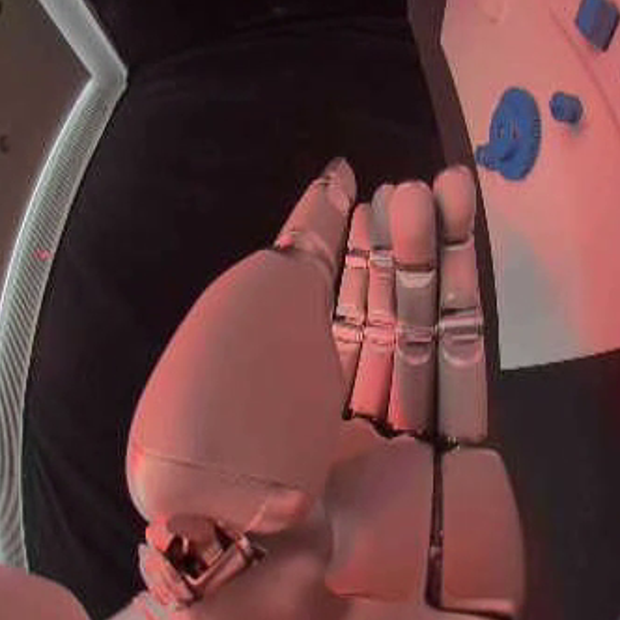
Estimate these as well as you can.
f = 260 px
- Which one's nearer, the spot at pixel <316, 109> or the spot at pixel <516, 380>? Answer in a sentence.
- The spot at pixel <516, 380> is nearer.
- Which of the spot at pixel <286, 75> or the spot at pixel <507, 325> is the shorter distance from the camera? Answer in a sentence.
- Pretty sure it's the spot at pixel <507, 325>.
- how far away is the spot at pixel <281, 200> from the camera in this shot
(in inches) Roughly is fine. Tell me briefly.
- Maybe 27 inches.
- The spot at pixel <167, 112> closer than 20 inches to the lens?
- No.
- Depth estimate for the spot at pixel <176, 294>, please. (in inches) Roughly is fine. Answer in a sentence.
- It's 27 inches away.
